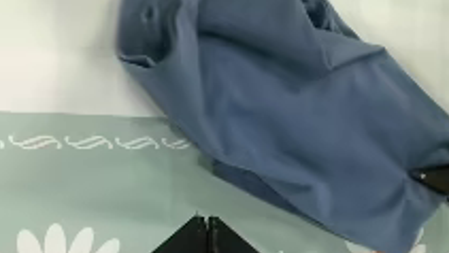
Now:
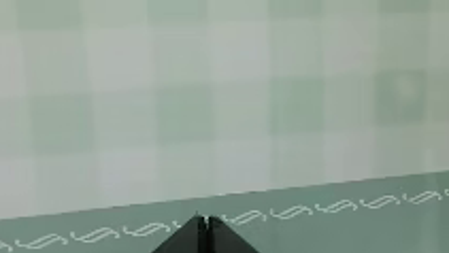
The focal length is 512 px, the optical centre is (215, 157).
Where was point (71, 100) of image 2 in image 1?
out of view
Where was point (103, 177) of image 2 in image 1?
out of view
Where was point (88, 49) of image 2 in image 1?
out of view
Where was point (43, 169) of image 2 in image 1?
out of view
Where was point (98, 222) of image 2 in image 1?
out of view
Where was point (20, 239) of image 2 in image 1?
out of view
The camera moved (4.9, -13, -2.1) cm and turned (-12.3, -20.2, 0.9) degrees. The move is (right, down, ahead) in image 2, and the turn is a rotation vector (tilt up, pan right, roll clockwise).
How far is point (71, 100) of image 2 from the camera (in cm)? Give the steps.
Same point in image 1: out of view, so can't triangulate
Estimated depth ≈ 32.4 cm
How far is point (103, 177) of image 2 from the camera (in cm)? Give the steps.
Same point in image 1: out of view, so can't triangulate
Estimated depth ≈ 33.8 cm
